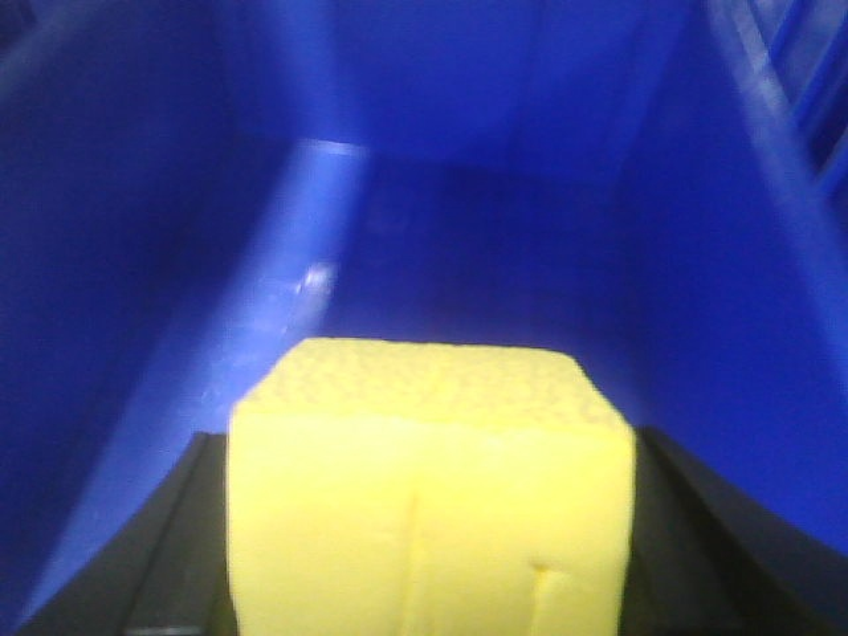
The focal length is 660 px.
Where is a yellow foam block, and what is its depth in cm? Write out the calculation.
Location: (422, 489)
Opposite edges: (228, 487), (632, 487)
Size in pixels = 632 - 228 = 404 px
True size ≈ 5.0 cm
Depth = focal length × true size / size in pixels = 660 × 5.0 / 404 = 8.2 cm
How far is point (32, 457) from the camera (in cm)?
31.4
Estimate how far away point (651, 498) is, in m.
0.094
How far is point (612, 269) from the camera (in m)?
0.467
